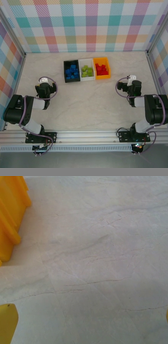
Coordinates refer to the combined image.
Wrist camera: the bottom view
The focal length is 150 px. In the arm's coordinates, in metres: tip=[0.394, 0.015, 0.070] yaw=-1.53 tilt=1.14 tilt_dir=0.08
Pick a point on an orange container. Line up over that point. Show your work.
Orange container: pixel (3, 219)
Where the gripper would land: (96, 332)
Gap right in the picture: about -0.103 m
Gap up in the picture: about 0.110 m
Picture right, in the arm's axes = (cos(yaw), sin(yaw)) = (cos(-1.53), sin(-1.53)) = (0.041, -0.999)
Picture up, in the arm's axes = (-sin(yaw), cos(yaw)) = (0.999, 0.041)
Move = gap right * picture right + gap up * picture up = -0.103 * (0.041, -0.999) + 0.110 * (0.999, 0.041) = (0.106, 0.107) m
Goal = tip + move = (0.394, 0.015) + (0.106, 0.107) = (0.500, 0.122) m
Distance to move = sqrt(0.106^2 + 0.107^2) = 0.151 m
Already lined up (within 0.02 m)? 0.151 >= 0.02, so no
